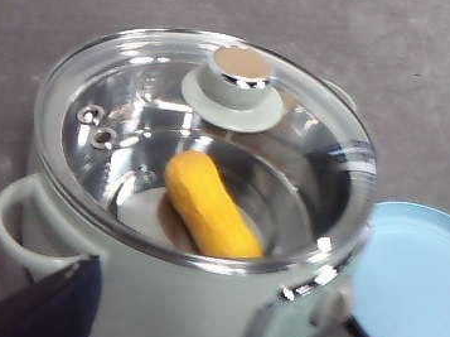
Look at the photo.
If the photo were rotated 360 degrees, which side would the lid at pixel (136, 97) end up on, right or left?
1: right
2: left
2: left

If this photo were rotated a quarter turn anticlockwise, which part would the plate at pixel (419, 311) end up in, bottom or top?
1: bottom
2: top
2: top

